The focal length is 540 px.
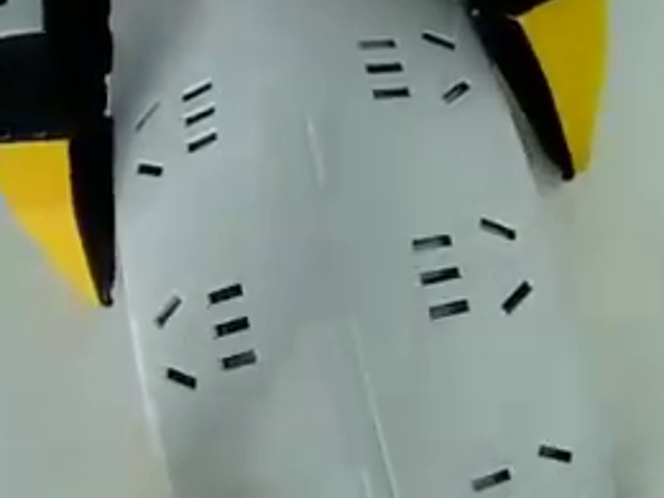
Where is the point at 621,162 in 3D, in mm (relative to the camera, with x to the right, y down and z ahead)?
(76, -25, 128)

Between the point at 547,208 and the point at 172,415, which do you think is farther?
the point at 547,208

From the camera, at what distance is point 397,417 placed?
94 mm

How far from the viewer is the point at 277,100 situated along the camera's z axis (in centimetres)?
11.1

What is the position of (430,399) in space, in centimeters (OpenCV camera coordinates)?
(1.8, 2.7, 9.5)

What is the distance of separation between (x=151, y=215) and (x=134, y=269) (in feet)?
0.040

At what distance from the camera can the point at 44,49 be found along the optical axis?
3.47 inches

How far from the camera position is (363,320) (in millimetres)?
99

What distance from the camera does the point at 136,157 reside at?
0.118 metres

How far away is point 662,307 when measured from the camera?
119 millimetres

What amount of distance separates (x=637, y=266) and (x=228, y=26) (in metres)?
0.115

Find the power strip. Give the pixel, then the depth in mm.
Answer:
[340,343], 98 mm

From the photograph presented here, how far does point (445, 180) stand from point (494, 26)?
35mm

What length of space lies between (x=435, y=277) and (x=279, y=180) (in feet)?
0.119

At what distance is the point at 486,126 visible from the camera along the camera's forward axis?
4.33 inches

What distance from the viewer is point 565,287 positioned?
0.102 m

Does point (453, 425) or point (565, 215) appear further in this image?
point (565, 215)
